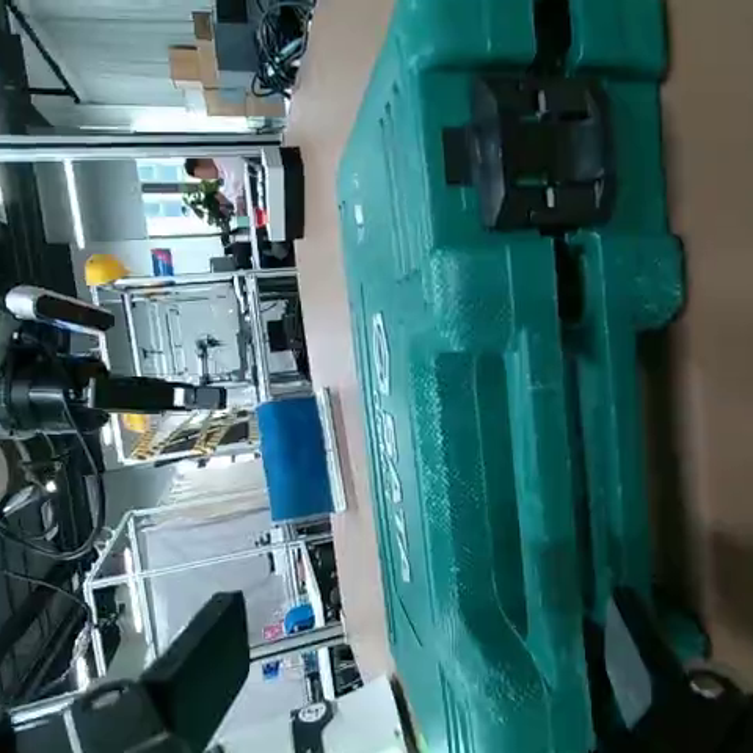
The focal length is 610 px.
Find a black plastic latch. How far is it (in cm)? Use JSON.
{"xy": [534, 149], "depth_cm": 18.4}
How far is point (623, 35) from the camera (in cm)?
19.2
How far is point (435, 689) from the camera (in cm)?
26.8
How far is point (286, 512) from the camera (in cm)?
110.8
